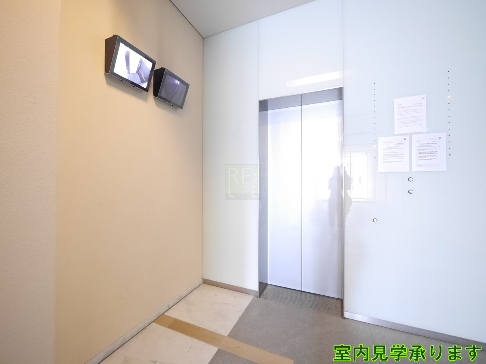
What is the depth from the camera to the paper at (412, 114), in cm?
160.4
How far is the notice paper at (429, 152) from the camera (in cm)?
155.2
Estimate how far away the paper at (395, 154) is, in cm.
164.4
